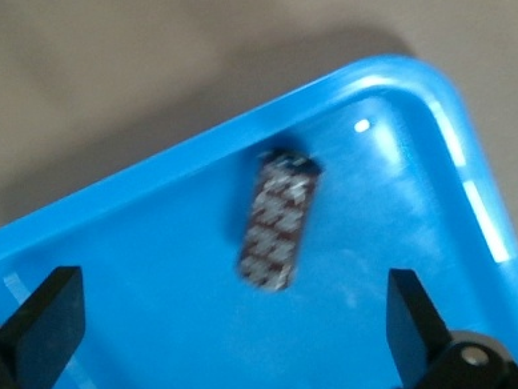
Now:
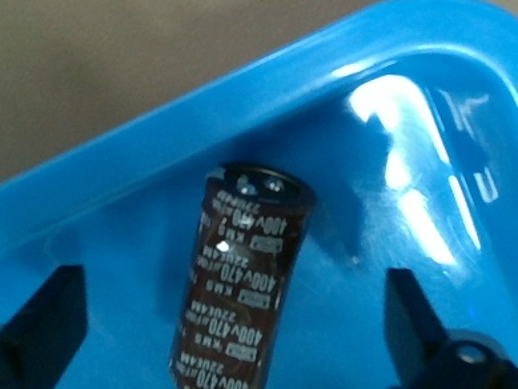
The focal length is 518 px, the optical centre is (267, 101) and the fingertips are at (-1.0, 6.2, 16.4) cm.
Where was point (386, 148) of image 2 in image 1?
[368, 140]
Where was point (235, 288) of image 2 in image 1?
[274, 219]
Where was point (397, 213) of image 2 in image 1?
[376, 181]
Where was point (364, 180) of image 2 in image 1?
[354, 158]
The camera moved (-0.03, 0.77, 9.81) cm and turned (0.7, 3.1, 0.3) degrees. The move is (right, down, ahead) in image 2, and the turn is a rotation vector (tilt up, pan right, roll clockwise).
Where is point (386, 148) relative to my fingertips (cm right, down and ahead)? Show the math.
Match in image 1: (368, 140)
Lens distortion: small
Without the rotation = (368, 140) rotated by (-0.7, -3.1, -0.3) degrees = (339, 146)
Shift in x = 339 − 386 = -47 px
Pixels from centre = 339 − 267 = 72 px
Depth = (focal length × move right − pixels from centre × move ahead) ÷ shift = (518 × (-0.03) − 72 × 9.81) ÷ (-47) = (-15.54 − 706.32) ÷ (-47) = -721.86 ÷ (-47) = 15.4 cm
Right of the camera = (x − centre x) × depth ÷ focal length = (386 − 267) × 15.4 ÷ 518 = 3.5 cm
Down from the camera = (y − centre y) × depth ÷ focal length = (148 − 101) × 15.4 ÷ 518 = 1.4 cm
Offset = (right, down, depth) − fingertips = (3.5, 1.4, 15.4) − (-1.0, 6.2, 16.4) = (4.5, -4.8, -1.0) cm
Would closing now pinch that exact spot? no
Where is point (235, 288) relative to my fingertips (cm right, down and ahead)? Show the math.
Match in image 1: (274, 219)
Lens distortion: small
Without the rotation = (274, 219) rotated by (-0.7, -3.1, -0.3) degrees = (247, 226)
Shift in y = 226 − 288 = -62 px
Pixels from centre = 226 − 101 = 125 px
Depth = (focal length × move down − pixels from centre × move ahead) ÷ shift = (518 × 0.77 − 125 × 9.81) ÷ (-62) = (398.86 − 1226.25) ÷ (-62) = -827.39 ÷ (-62) = 13.3 cm
Right of the camera = (x − centre x) × depth ÷ focal length = (235 − 267) × 13.3 ÷ 518 = -0.8 cm
Down from the camera = (y − centre y) × depth ÷ focal length = (288 − 101) × 13.3 ÷ 518 = 4.8 cm
Offset = (right, down, depth) − fingertips = (-0.8, 4.8, 13.3) − (-1.0, 6.2, 16.4) = (0.2, -1.4, -3.1) cm
Would closing now pinch that exact spot? maybe
